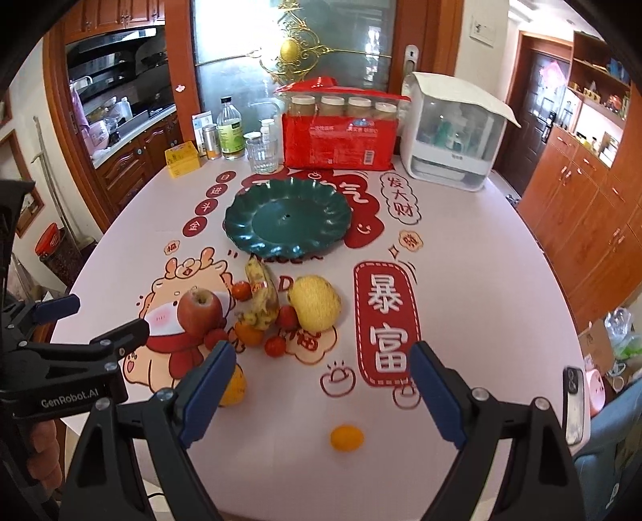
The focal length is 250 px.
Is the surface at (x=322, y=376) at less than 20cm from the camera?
no
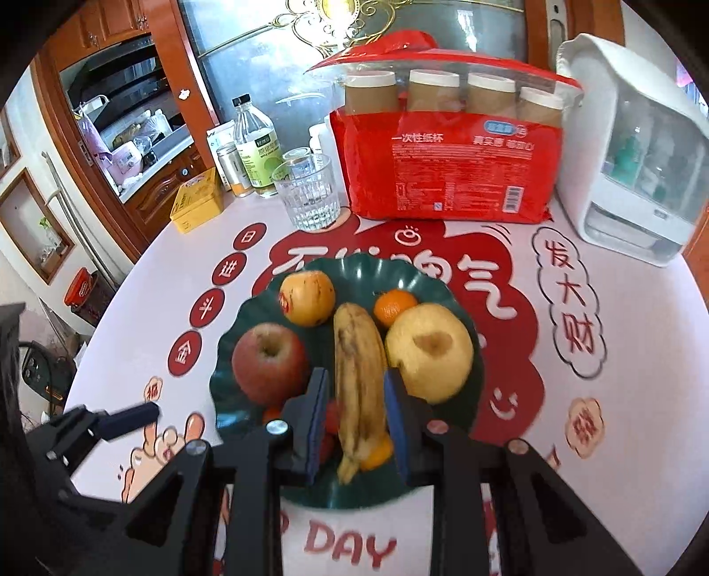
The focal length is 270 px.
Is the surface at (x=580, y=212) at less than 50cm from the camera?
yes
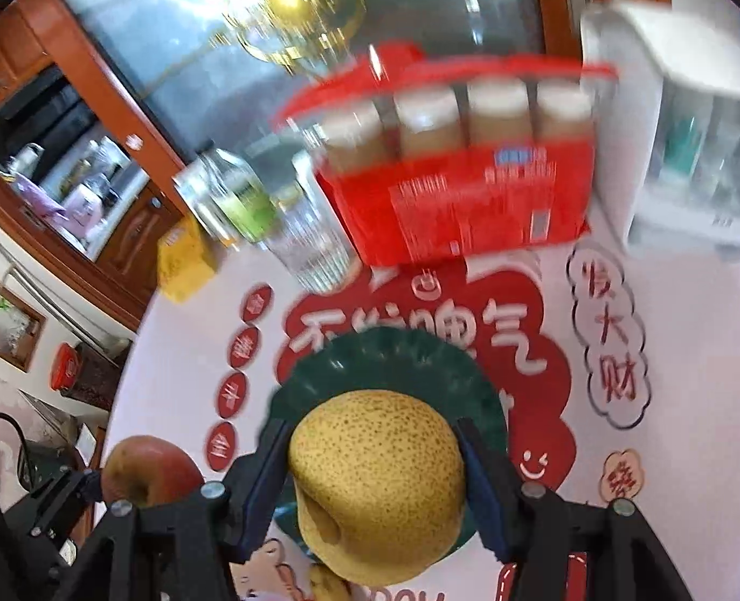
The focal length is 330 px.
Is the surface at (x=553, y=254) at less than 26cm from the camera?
no
